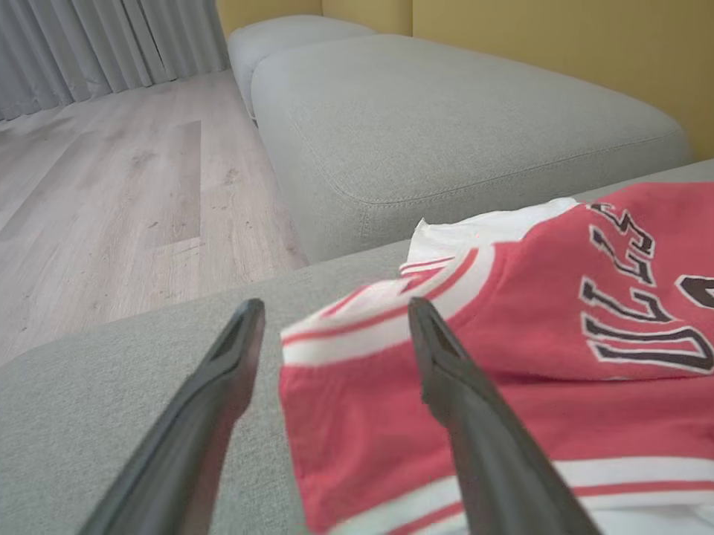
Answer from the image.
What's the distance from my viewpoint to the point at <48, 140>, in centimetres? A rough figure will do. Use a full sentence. Relative to the camera, the point at <48, 140> sits at a depth of 196 centimetres.
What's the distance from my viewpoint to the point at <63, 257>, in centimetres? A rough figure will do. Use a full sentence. Relative to the camera, the point at <63, 257> sits at a depth of 100 centimetres.
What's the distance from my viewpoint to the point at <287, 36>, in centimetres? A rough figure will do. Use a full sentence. Relative to the camera, the point at <287, 36> sits at a depth of 144 centimetres.
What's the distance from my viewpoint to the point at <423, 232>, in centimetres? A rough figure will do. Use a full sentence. Relative to the camera, the point at <423, 232> sits at a depth of 33 centimetres.
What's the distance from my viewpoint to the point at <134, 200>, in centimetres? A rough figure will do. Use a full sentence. Relative to the camera, the point at <134, 200> sits at a depth of 123 centimetres.
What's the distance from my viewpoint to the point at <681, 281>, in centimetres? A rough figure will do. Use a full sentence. Relative to the camera, the point at <681, 281> sits at a depth of 22 centimetres.
